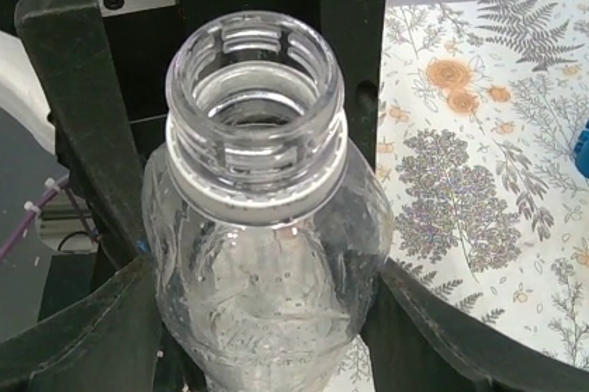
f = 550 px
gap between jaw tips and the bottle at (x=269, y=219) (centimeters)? Around 4.7 centimeters to the bottle at (x=269, y=219).
